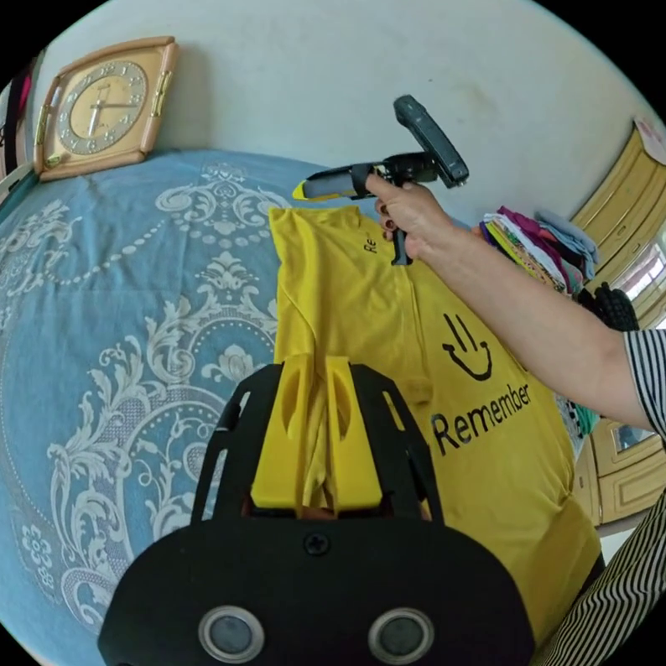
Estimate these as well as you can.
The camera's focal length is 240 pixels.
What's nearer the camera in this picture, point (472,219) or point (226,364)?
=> point (226,364)
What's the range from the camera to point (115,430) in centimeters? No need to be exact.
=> 16 centimeters
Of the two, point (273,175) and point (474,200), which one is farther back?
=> point (474,200)
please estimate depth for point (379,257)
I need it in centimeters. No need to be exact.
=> 51 centimeters
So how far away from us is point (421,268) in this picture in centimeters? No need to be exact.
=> 57 centimeters
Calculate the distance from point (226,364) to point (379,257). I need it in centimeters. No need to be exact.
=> 40 centimeters
